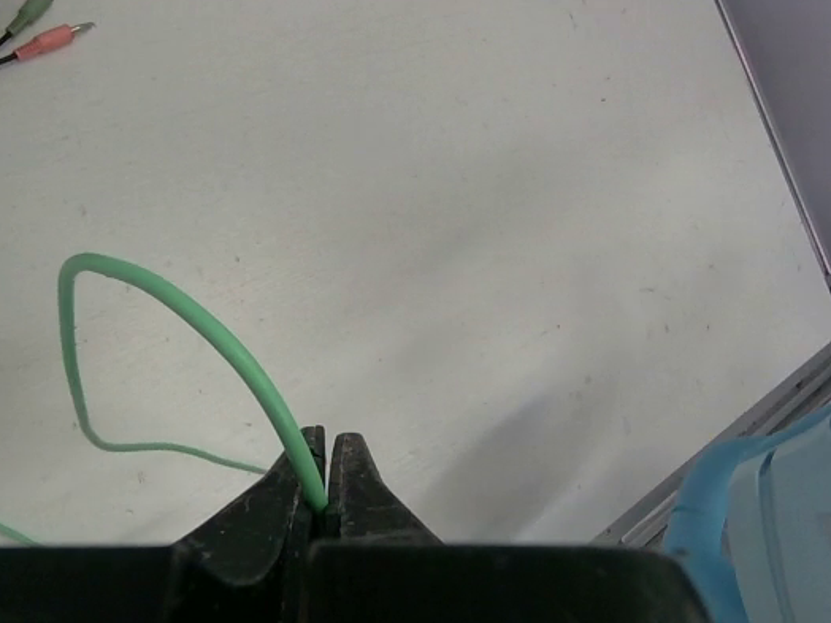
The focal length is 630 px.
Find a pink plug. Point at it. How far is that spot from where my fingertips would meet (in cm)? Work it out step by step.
Where the fingertips would meet: at (331, 445), depth ~ 14.9 cm
Pink plug: at (57, 37), depth ~ 34.1 cm
Ahead = object depth - fingertip depth = 34.1 - 14.9 = 19.2 cm
Right of the fingertips ~ -15.9 cm
Down from the fingertips ~ -20.4 cm
Straight-line distance = sqrt(ahead**2 + right**2 + down**2) = sqrt(19.2**2 + (-15.9)**2 + (-20.4)**2) = 32.2 cm
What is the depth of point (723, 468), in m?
0.243
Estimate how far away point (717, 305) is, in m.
0.547
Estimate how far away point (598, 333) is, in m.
0.488
